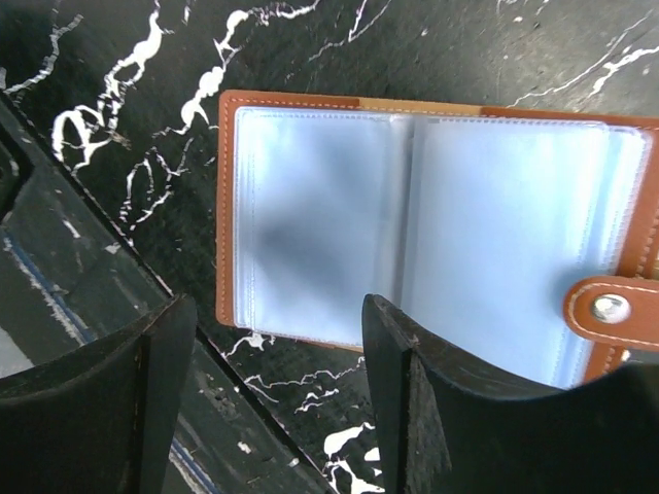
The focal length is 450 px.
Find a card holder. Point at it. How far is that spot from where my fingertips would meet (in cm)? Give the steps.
Where the fingertips would meet: pixel (274, 304), depth ≈ 14.9 cm
Card holder: pixel (462, 210), depth ≈ 15.2 cm
Forward = object depth − fingertip depth = 15.2 − 14.9 = 0.3 cm
Right of the fingertips ≈ 6.4 cm
Down from the fingertips ≈ -3.2 cm
Straight-line distance = √(forward² + right² + down²) = √(0.3² + 6.4² + (-3.2)²) = 7.2 cm
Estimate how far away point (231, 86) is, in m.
0.185
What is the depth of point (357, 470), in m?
0.218
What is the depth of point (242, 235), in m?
0.187
